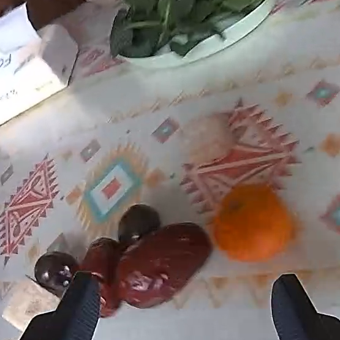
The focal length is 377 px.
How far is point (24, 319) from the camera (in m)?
0.190
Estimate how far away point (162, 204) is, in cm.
22.7
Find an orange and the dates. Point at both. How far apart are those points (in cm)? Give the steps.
Orange: at (252, 222), depth ≈ 15.8 cm
Dates: at (165, 264), depth ≈ 16.9 cm
Gap across the image ≈ 4.3 cm
Depth gap = 16.9 - 15.8 = 1.1 cm
Distance = √(gap across the image² + depth gap²) = √(4.3² + 1.1²) = 4.4 cm
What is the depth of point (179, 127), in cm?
26.3
